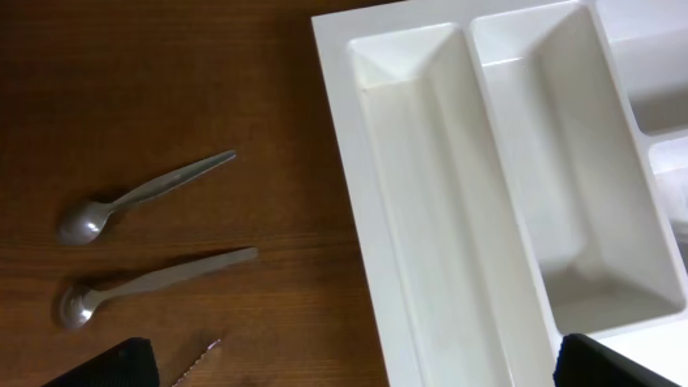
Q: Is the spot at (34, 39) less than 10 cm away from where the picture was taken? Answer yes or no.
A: no
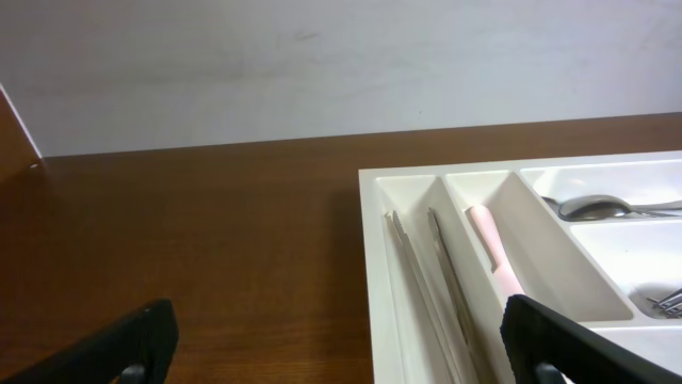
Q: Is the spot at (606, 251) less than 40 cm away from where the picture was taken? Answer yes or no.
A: yes
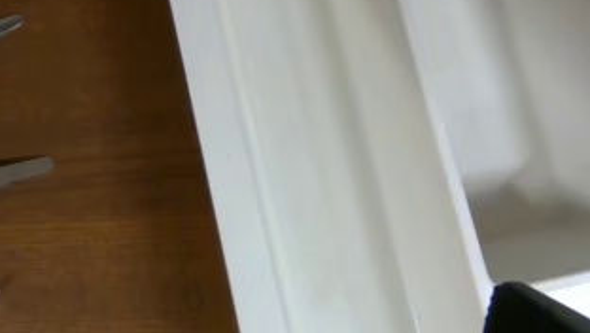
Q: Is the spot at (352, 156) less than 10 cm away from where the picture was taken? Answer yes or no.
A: no
